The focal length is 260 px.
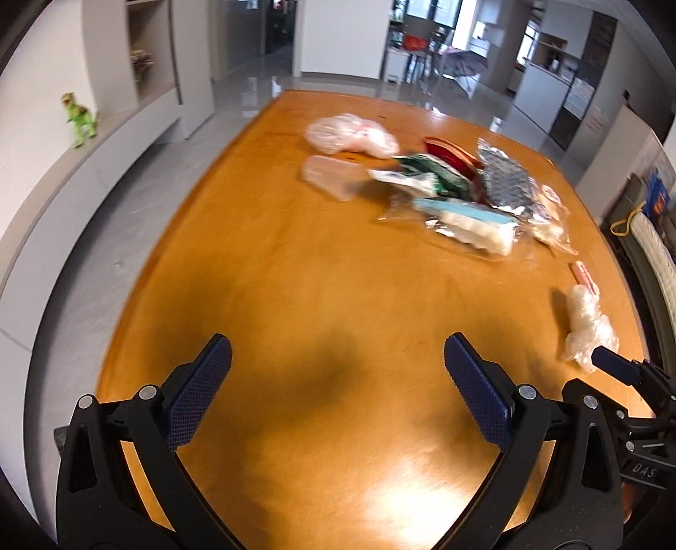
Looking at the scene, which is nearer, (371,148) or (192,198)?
(192,198)

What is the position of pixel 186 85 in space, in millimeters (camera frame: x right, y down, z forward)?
(-793, -960, 925)

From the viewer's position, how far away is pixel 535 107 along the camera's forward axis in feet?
8.03

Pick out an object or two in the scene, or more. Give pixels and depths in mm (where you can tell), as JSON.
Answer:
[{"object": "chair", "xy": [655, 254]}, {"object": "crumpled clear plastic wad", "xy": [587, 326]}, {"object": "small pink packet", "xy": [585, 275]}, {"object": "wooden table", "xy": [275, 275], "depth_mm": 211}, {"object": "green toy dinosaur", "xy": [79, 119]}]

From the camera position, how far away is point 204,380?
0.08 meters

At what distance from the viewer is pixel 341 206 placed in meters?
0.27

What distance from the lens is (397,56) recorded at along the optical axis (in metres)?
1.82

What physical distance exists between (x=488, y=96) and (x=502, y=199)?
4.59 metres

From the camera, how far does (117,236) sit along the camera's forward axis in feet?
2.41

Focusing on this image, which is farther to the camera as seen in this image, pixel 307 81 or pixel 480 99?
pixel 480 99

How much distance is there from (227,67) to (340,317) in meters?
3.02

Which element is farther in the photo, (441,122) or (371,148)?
(441,122)

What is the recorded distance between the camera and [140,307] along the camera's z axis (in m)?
0.18

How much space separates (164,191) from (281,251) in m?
1.00

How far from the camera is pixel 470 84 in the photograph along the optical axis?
3.04 m

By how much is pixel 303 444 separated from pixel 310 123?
432 mm

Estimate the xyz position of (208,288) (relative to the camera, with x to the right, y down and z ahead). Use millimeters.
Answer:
(-109, 15, 197)

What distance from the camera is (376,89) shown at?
6.480 ft
